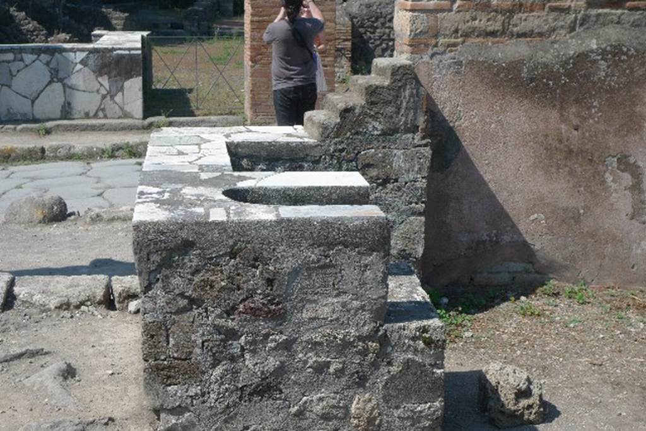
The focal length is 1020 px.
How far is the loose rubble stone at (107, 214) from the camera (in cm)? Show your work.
Edge pixels: (81, 215), (133, 212)
Actual size ≈ 37.0 cm
Size in the image = √((133 − 81)² + (215 − 212)²) = 52 px
Depth = focal length × actual size / size in the image = 1020 × 37.0 / 52 = 725.8 cm
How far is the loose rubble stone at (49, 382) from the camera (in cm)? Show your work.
Edge pixels: (24, 379), (71, 379)
Actual size ≈ 19.7 cm
Size in the image = 71 − 24 = 47 px
Depth = focal length × actual size / size in the image = 1020 × 19.7 / 47 = 427.5 cm
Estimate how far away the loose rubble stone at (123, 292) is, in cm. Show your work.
Edge pixels: (125, 275), (125, 310)
Actual size ≈ 17.9 cm
Size in the image = 310 − 275 = 35 px
Depth = focal length × actual size / size in the image = 1020 × 17.9 / 35 = 521.7 cm
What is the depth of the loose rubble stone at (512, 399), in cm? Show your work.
Edge pixels: (480, 401), (545, 401)
Actual size ≈ 27.5 cm
Size in the image = 545 − 480 = 65 px
Depth = focal length × actual size / size in the image = 1020 × 27.5 / 65 = 431.5 cm
